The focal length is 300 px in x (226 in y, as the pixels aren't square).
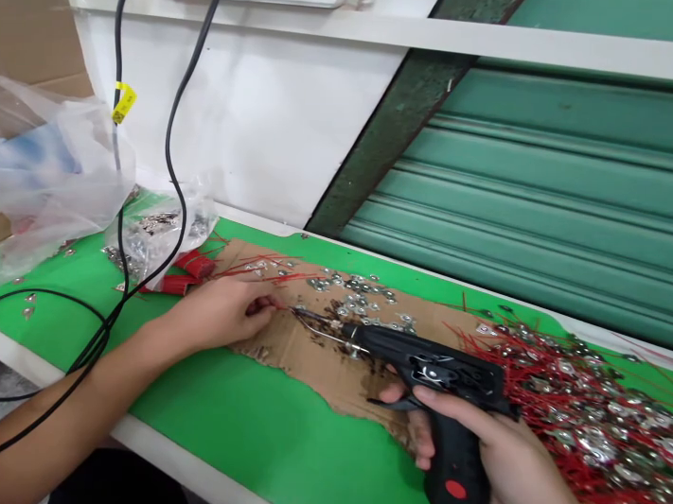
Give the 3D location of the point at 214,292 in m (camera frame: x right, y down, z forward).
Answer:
(-0.123, 0.059, 0.301)

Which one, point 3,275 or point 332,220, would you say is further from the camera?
point 332,220

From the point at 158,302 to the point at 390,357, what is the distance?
26.5 cm

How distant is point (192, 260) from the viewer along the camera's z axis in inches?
14.18

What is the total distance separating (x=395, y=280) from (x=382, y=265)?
3.2 cm

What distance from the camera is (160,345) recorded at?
0.835 ft

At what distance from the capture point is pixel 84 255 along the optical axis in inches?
13.07

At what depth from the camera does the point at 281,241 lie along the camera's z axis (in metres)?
0.47

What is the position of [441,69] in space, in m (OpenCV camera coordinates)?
(0.091, -0.217, 0.296)

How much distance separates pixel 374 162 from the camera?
0.40 metres

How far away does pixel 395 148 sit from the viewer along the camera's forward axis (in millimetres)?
378

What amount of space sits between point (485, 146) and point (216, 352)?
0.42 m

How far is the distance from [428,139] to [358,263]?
9.16 inches

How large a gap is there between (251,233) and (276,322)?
0.590ft

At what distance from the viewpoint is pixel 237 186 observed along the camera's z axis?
47.3 cm

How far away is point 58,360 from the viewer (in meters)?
0.26

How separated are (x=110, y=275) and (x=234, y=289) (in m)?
0.19

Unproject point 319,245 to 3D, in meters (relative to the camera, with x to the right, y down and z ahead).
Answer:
(-0.027, -0.013, 0.495)

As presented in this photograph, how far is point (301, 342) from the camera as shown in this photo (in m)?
0.38
